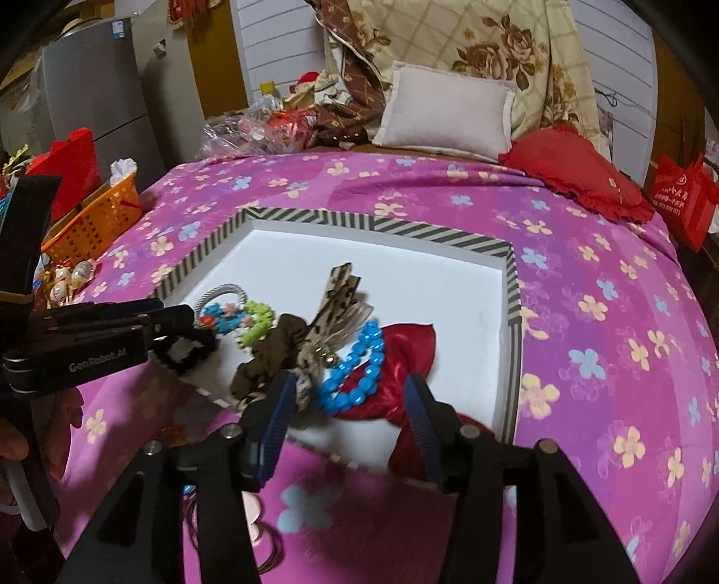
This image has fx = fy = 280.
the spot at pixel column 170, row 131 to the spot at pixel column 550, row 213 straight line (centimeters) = 192
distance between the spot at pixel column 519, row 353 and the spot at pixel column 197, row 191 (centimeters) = 69
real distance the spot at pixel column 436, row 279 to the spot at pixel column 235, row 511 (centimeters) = 25
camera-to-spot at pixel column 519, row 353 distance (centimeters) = 15
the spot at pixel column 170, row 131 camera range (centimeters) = 119
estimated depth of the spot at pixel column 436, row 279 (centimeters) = 25
